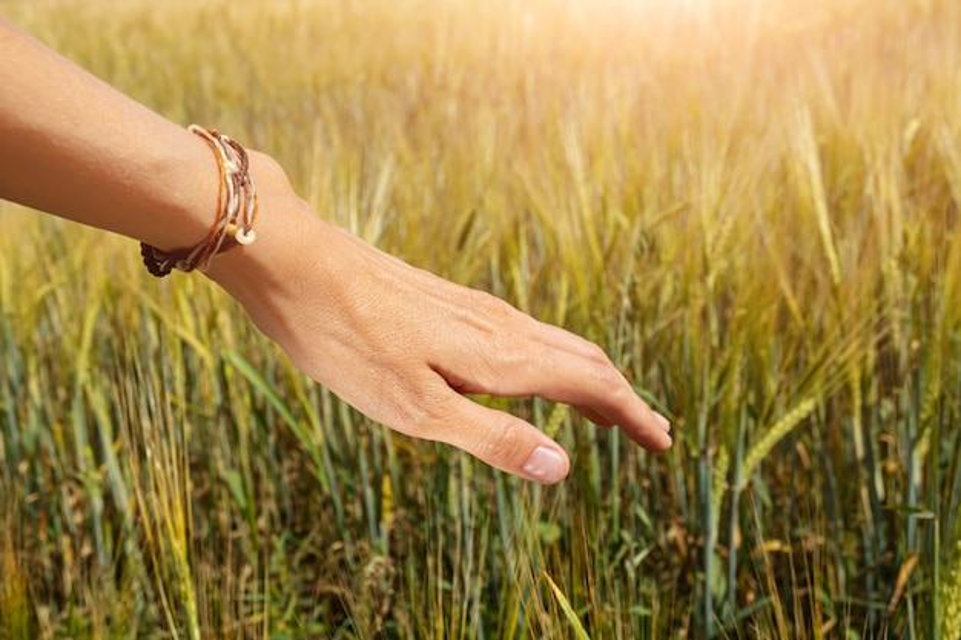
the green wheat ear near (777, 435) z distance from camera	32.7 inches
camera depth of the bracelet near (226, 212)	25.8 inches
the spot at pixel (312, 312) range from camera	26.8 inches
the bracelet near (226, 212) / the green wheat ear near (777, 435) distance	12.5 inches
depth to the spot at pixel (184, 174)	25.5 inches
estimated 3D distance, the spot at pixel (450, 350) to the spot at pixel (312, 312)	2.3 inches
depth at the spot at pixel (450, 350)	27.0 inches
est. distance the spot at pixel (429, 361) to the spot at pixel (184, 174)	4.9 inches
